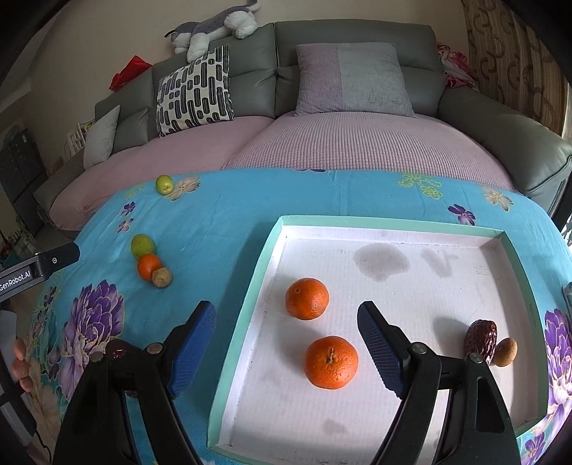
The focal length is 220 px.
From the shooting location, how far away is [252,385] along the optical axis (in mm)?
149

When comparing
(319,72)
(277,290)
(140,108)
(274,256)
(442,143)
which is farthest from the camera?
(140,108)

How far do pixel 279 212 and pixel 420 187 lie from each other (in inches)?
8.92

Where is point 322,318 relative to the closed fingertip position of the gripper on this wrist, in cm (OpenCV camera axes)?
(3.1, 2.6, 5.2)

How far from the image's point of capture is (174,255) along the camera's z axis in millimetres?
270

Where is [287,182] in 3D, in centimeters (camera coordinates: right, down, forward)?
(0.4, -10.2, 34.2)

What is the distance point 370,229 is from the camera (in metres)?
0.224

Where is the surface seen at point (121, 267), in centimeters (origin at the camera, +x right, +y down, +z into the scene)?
(-24.9, 3.2, 26.6)

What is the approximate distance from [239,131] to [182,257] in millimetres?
572

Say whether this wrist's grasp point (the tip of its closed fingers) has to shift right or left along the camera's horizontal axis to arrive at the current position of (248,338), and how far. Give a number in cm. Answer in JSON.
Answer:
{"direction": "left", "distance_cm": 3.1}

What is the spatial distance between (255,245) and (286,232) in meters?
0.040

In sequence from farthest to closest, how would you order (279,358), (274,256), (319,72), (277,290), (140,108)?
1. (140,108)
2. (319,72)
3. (274,256)
4. (277,290)
5. (279,358)

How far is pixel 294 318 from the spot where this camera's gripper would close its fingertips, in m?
0.063

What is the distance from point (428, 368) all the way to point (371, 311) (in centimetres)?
4.4

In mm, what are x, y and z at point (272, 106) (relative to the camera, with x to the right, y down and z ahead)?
(-52, -613, 822)

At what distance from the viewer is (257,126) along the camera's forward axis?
74.3cm

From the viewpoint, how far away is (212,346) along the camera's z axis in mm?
177

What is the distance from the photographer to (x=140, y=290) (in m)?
0.233

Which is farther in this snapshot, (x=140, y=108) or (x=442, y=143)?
(x=140, y=108)

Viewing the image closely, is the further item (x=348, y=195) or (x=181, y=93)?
(x=181, y=93)

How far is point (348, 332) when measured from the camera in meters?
0.168

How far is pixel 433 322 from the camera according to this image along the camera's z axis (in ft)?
0.507

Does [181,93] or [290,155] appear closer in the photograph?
[290,155]

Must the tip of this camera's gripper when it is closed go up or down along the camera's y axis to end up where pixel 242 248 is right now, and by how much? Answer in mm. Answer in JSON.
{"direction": "up", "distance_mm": 33}

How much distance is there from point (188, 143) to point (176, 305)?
1.993 feet

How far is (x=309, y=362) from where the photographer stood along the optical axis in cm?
13.2

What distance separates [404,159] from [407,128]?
18.2cm
